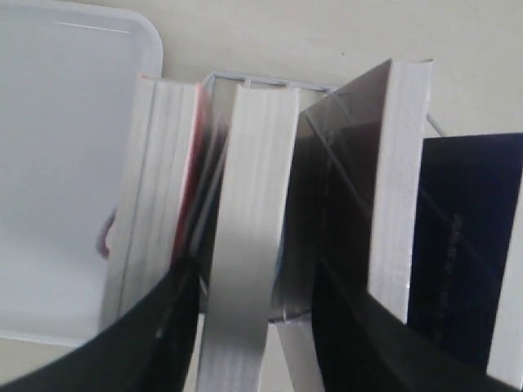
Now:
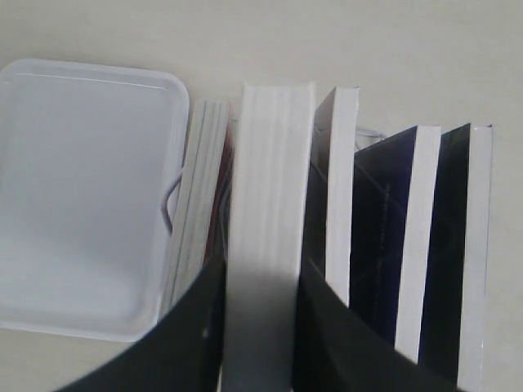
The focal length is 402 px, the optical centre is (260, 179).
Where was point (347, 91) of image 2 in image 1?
[412, 67]
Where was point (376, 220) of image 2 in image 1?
[430, 261]
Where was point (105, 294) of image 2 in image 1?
[66, 292]
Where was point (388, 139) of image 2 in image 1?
[458, 136]
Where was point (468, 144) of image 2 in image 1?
out of view
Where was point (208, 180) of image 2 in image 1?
[165, 221]
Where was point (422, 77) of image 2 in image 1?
[467, 22]
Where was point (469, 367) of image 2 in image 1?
out of view
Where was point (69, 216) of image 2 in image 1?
[17, 197]
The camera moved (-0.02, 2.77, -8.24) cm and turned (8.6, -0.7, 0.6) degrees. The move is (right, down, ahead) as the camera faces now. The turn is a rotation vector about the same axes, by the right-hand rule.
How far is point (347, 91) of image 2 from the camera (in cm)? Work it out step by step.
In image 1: (412, 67)
Lens distortion: small
With the camera's turn undone = (412, 67) rotated by (-8.6, 0.7, -0.6) degrees = (412, 128)
Disparity in x = 412 - 347 = 65 px
Pixels from centre = 412 - 260 = 152 px
Depth = (focal length · move right - pixels from centre · move ahead) / disparity = (402 · (-0.02) - 152 · (-8.24)) / 65 = (-8.04 - (-1252.48)) / 65 = 1244.44 / 65 = 19.1 cm
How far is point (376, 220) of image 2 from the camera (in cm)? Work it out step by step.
In image 1: (430, 261)
Lens distortion: small
With the camera's turn undone = (430, 261) rotated by (-8.6, 0.7, -0.6) degrees = (445, 325)
Disparity in y = 325 - 220 = 105 px
Pixels from centre = 325 - 179 = 146 px
Depth = (focal length · move down - pixels from centre · move ahead) / disparity = (402 · 2.77 - 146 · (-8.24)) / 105 = (1113.54 - (-1203.04)) / 105 = 2316.58 / 105 = 22.1 cm
